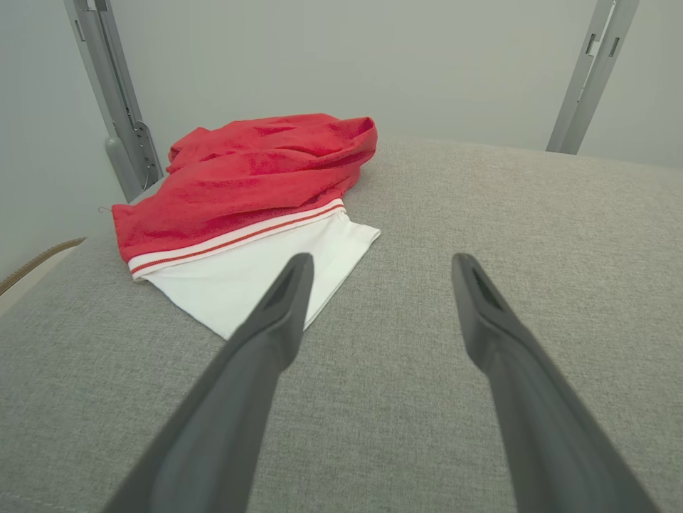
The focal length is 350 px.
(1) I need to know: is the surface at 171,373 nearer the camera than the surface at 289,127 is? Yes or no?
Solution: Yes.
(2) Farther one, the surface at 585,230 or the surface at 457,370?
Solution: The surface at 585,230.
(3) I want to know how far the surface at 539,165 is from the camera.
Solution: Approx. 40.5 cm.
